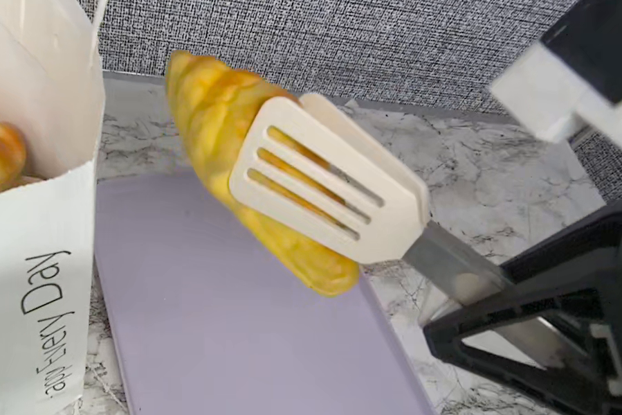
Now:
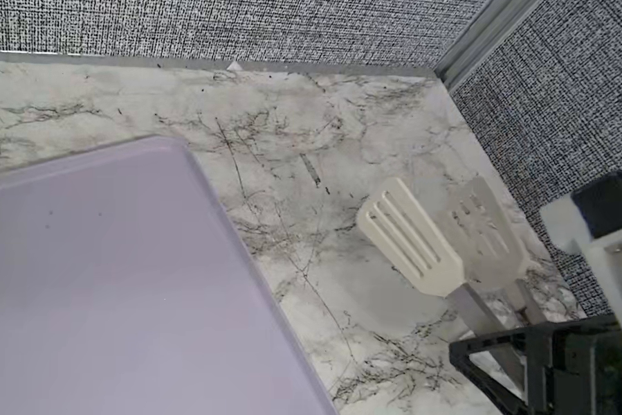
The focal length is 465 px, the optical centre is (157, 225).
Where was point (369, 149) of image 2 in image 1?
[484, 192]
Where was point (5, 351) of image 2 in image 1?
[147, 321]
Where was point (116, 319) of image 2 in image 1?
[240, 310]
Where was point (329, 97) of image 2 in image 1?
[444, 139]
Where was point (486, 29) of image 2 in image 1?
hidden
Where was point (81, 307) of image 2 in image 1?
[210, 295]
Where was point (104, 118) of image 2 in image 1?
hidden
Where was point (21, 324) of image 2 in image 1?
[161, 301]
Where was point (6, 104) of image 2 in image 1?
[153, 119]
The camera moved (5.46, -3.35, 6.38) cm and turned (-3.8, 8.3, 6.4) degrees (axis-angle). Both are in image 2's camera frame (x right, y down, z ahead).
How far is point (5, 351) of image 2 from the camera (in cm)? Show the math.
Match in image 1: (147, 321)
Lens distortion: small, but non-square pixels can throw off triangulation
Depth ~ 35.8 cm
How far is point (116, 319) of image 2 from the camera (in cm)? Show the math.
Match in image 1: (240, 310)
Lens distortion: small, but non-square pixels can throw off triangulation
Depth ~ 39.1 cm
